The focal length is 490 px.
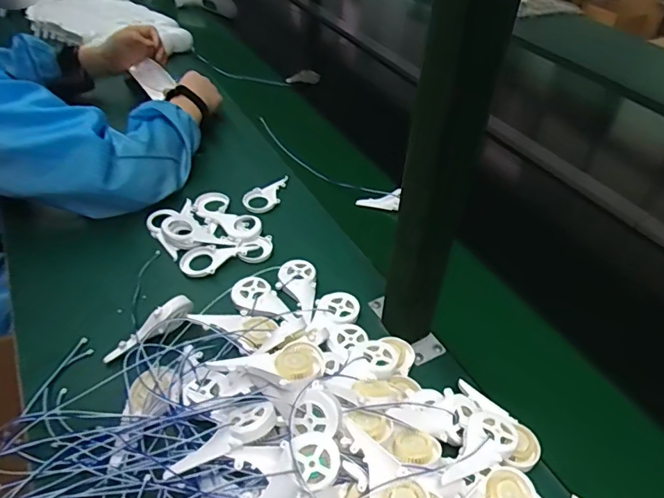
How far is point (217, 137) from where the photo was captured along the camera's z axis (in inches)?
33.00

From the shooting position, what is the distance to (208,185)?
0.749 m

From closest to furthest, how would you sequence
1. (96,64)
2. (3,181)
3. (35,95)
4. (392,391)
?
(392,391)
(35,95)
(3,181)
(96,64)

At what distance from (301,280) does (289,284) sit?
1.5 cm

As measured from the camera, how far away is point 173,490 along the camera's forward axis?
39.7cm

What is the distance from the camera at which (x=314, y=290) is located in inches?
22.79

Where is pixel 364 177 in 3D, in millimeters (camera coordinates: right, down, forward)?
(66, -143, 979)

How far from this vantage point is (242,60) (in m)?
1.219

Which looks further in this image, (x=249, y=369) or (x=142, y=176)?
(x=142, y=176)

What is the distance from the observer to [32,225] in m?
0.641

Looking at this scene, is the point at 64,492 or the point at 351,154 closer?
the point at 64,492

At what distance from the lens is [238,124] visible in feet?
2.918

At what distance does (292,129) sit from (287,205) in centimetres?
31.0

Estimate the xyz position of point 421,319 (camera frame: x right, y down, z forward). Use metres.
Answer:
(0.097, 0.075, 0.515)

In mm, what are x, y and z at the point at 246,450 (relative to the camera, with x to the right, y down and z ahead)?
(-68, 163, 398)

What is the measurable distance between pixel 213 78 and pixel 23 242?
0.506m

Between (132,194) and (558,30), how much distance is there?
1.503 metres

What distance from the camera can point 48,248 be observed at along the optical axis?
0.626 metres

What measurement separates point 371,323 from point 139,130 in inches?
18.05

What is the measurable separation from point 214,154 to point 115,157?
0.189 metres

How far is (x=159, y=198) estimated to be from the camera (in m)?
0.690

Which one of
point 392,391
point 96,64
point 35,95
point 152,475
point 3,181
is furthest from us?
point 96,64

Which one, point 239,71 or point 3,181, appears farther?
point 239,71
